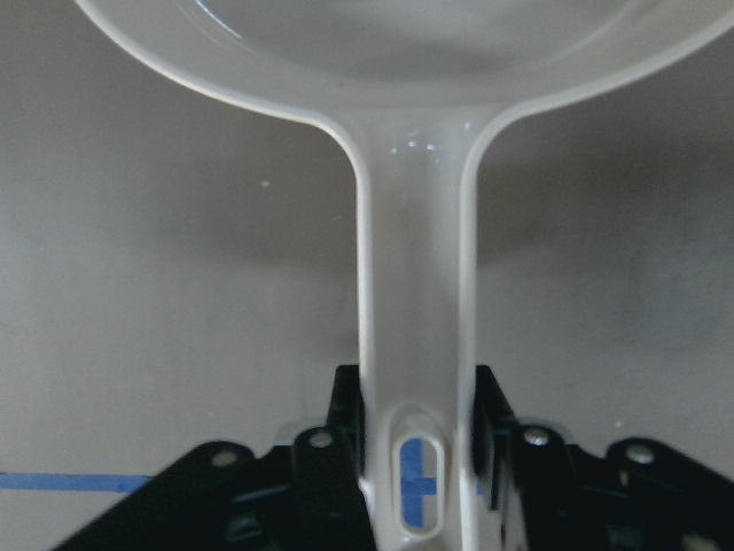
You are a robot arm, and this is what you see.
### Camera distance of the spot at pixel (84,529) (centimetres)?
8.3 centimetres

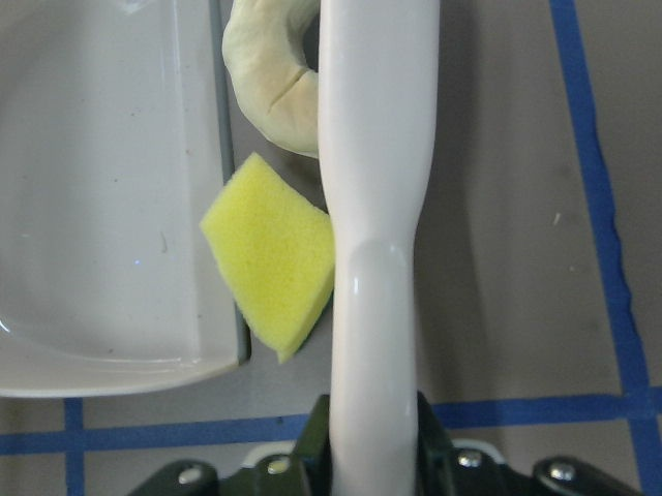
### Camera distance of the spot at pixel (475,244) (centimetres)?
19.6 centimetres

